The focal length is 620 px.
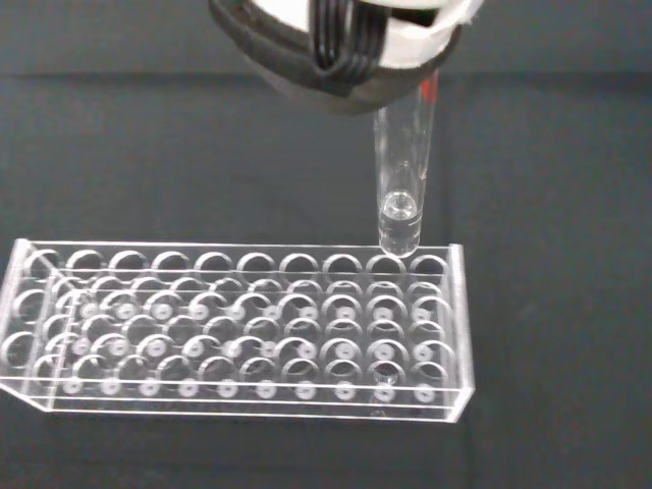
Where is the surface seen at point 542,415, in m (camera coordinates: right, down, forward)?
(0.126, 0.100, 0.371)

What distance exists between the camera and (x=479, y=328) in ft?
1.303

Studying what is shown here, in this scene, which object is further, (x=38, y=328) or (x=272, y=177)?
(x=272, y=177)

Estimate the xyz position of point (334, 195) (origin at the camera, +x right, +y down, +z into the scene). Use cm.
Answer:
(0.4, -3.7, 44.9)

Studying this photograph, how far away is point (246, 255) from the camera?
16.72 inches

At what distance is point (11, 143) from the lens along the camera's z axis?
0.482 m

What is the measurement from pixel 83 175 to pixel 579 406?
14.72 inches

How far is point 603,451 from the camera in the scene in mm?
360

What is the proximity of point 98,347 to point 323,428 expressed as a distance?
0.151 m

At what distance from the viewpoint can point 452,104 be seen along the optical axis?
48.4 centimetres

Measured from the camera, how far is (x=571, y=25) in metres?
0.517

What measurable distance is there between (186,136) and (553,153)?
27.5cm

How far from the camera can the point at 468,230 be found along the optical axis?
431 mm

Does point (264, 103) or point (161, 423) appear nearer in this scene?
point (161, 423)

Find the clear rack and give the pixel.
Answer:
(245, 326)

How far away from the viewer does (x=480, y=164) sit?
0.456m

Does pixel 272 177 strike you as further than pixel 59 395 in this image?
Yes

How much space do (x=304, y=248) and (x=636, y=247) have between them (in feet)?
0.731
